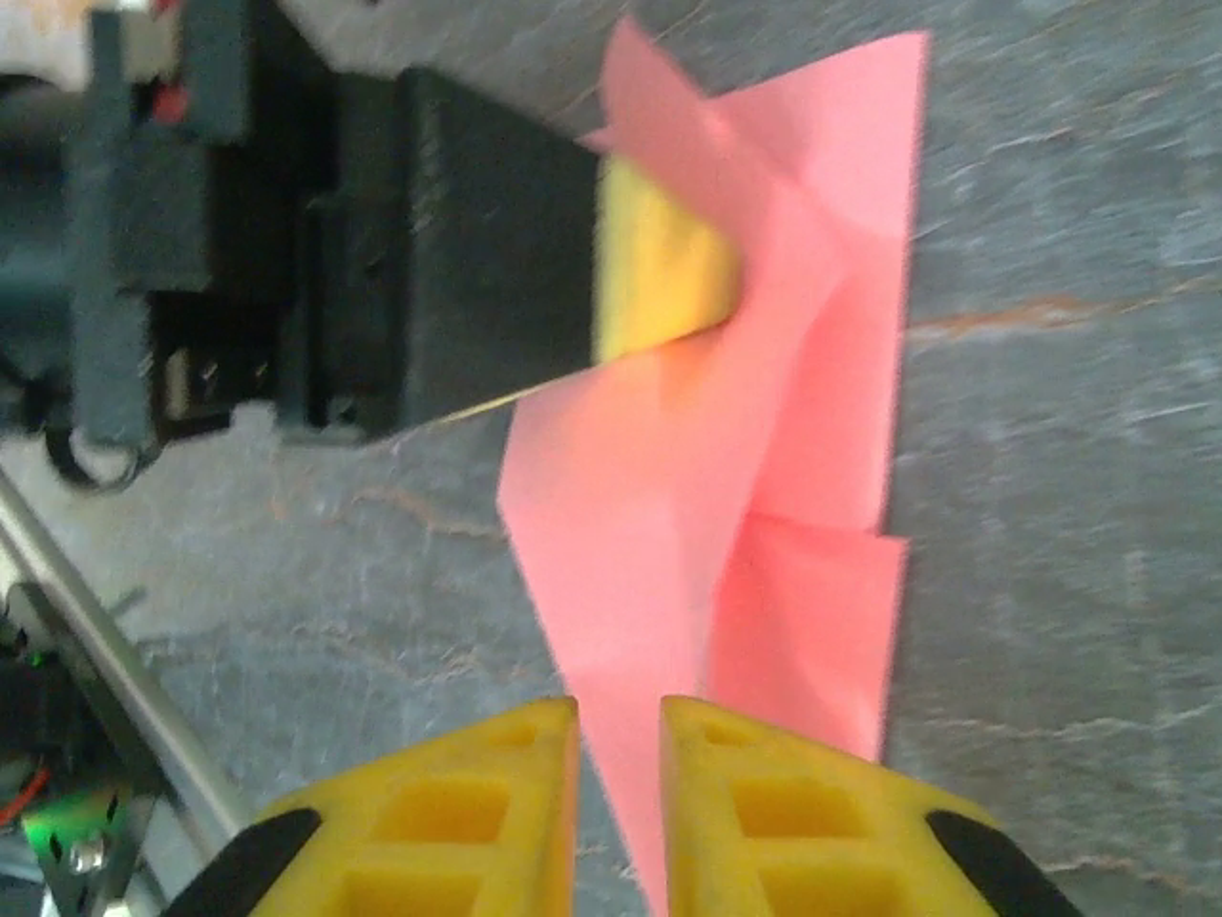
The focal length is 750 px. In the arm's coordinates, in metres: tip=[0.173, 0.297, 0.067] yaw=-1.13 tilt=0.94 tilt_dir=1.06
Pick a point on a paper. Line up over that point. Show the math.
Paper: pixel (694, 486)
Where the gripper would land: (806, 708)
Error right in the picture: about -0.022 m
Error up in the picture: about 0.043 m
Picture right, in the arm's axes = (cos(yaw), sin(yaw)) = (cos(-1.13), sin(-1.13)) = (0.427, -0.904)
Picture up, in the arm's axes = (-sin(yaw), cos(yaw)) = (0.904, 0.427)
Move = error right * picture right + error up * picture up = -0.022 * (0.427, -0.904) + 0.043 * (0.904, 0.427) = (0.029, 0.038) m
Target = tip + move = (0.173, 0.297) + (0.029, 0.038) = (0.202, 0.335) m
Length of the move = sqrt(0.029^2 + 0.038^2) = 0.048 m
Lined up to begin with (within 0.02 m)? 0.048 >= 0.02, so no
